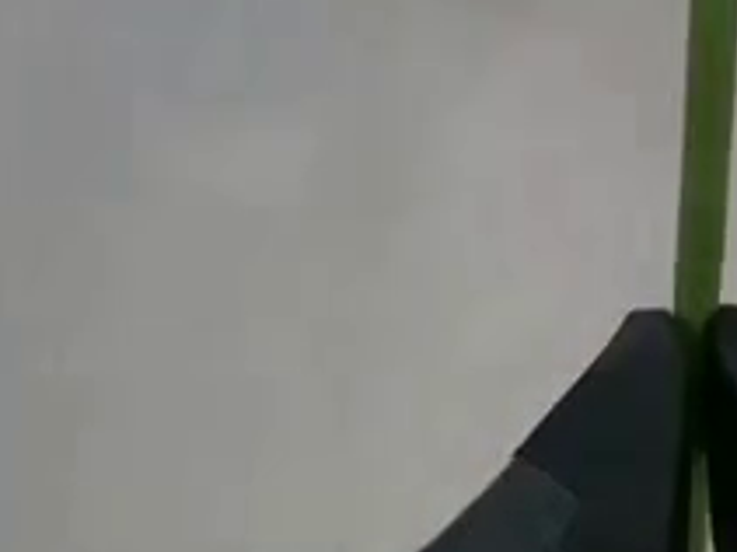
Which lies at a shorter distance from the camera: pixel (x=700, y=347) or pixel (x=375, y=193)? -> pixel (x=700, y=347)
Say how far pixel (x=375, y=193) is from pixel (x=647, y=515). Use mm. -> 266 millimeters
Quick one: depth of pixel (x=228, y=204) in mm? -> 340 millimeters
Tell me how far into the scene pixel (x=96, y=365) sits, measured from the camera. Use mm. -> 334 millimeters
What distance is pixel (x=462, y=36) from the camera at in mm? -> 338 millimeters
which is deeper pixel (x=647, y=515) or pixel (x=319, y=344) -> pixel (x=319, y=344)
Estimate, in the real 3D scene, the distance from pixel (x=319, y=344) to pixel (x=700, y=347). Use mm. -> 228 millimeters
